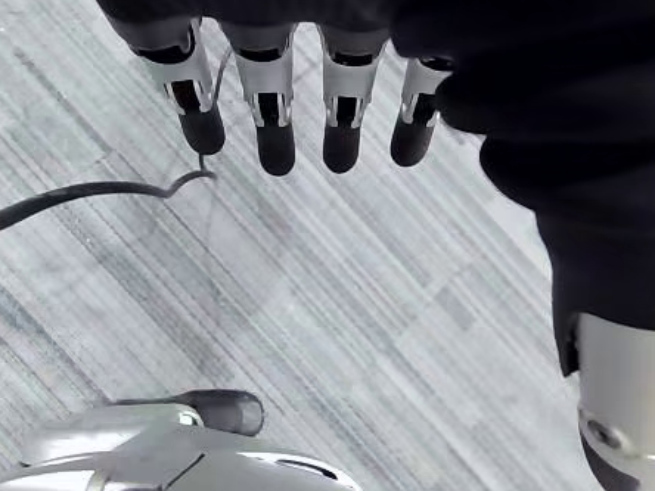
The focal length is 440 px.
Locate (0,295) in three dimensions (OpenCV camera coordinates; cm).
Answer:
(-38.0, 5.7, 56.0)

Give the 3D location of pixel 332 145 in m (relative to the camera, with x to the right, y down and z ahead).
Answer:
(0.003, -0.043, 0.189)

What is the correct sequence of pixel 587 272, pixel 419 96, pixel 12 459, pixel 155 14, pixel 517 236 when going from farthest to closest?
pixel 517 236, pixel 12 459, pixel 419 96, pixel 155 14, pixel 587 272

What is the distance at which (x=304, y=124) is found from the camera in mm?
634

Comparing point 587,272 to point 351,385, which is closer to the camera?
point 587,272

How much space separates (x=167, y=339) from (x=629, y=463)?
0.563 m

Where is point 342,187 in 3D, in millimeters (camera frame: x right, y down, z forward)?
(23, -83, 630)

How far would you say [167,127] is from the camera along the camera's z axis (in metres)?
0.622

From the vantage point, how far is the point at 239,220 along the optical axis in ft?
1.987

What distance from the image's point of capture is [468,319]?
2.071ft

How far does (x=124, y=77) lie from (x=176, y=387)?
41.2 centimetres

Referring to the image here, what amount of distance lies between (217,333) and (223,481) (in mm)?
450

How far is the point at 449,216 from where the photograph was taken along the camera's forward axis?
25.55 inches

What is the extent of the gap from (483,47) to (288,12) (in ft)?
0.152

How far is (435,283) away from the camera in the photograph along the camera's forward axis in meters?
0.631

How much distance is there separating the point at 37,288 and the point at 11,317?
0.042 meters

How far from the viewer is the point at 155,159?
24.25 inches

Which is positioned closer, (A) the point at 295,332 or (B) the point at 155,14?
(B) the point at 155,14

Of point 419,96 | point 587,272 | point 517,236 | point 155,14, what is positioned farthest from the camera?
point 517,236

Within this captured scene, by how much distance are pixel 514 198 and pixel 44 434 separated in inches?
24.32

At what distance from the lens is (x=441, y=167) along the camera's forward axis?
25.96 inches

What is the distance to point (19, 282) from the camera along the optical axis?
56.4 centimetres
